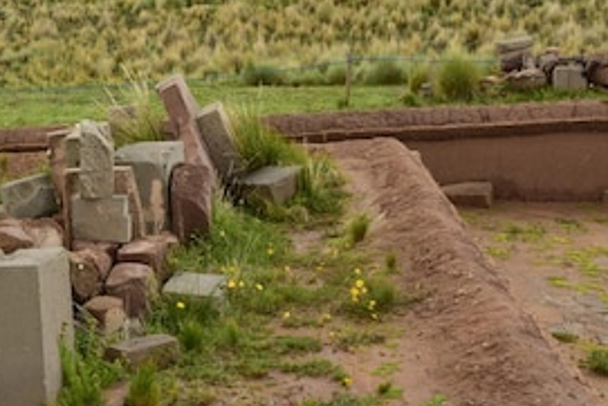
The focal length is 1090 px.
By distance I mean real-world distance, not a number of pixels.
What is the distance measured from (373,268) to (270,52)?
55.2ft

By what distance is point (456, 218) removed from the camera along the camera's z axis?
998 cm

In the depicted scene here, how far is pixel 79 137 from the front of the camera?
8.70 metres

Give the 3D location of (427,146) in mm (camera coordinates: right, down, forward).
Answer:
(1594, -726, 14116)

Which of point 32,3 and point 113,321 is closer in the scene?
point 113,321

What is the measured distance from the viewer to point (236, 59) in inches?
929

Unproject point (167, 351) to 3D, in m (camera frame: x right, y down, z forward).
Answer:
(-0.89, 0.96, 7.12)

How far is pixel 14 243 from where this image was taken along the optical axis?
748 cm

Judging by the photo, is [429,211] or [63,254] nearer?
[63,254]

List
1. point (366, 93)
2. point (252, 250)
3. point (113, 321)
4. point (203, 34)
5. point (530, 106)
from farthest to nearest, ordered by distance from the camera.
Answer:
point (203, 34) → point (366, 93) → point (530, 106) → point (252, 250) → point (113, 321)

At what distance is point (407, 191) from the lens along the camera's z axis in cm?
1058

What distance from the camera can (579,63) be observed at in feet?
56.0

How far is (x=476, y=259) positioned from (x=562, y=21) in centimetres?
2113

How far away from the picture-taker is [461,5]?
3140 cm

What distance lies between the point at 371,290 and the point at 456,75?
363 inches

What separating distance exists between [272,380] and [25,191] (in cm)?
313

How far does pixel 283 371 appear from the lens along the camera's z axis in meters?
7.07

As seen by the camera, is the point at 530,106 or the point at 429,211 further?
the point at 530,106

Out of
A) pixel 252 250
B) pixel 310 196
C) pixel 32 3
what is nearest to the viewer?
pixel 252 250

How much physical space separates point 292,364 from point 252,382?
1.14ft

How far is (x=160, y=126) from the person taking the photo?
11.1 m

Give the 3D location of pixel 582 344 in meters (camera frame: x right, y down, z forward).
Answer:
(2.35, 1.19, 9.27)

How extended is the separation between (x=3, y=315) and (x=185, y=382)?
1.31 meters
